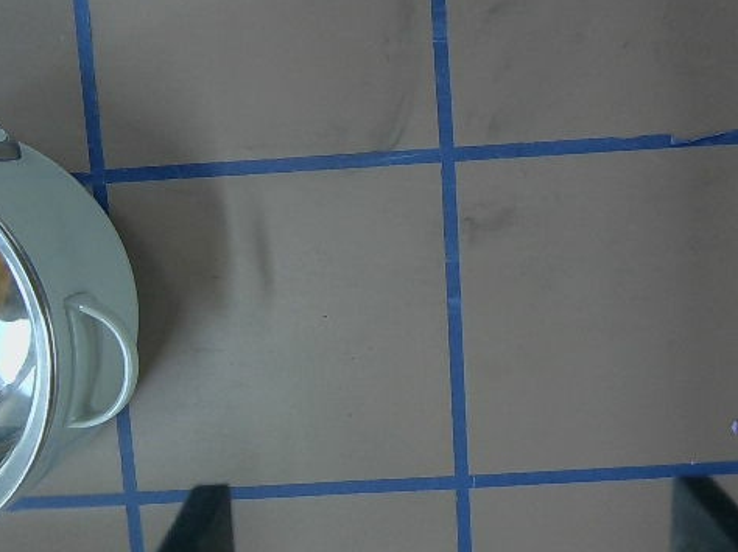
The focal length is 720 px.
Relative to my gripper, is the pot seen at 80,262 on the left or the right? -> left
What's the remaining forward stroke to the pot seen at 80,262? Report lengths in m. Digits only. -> 0.28
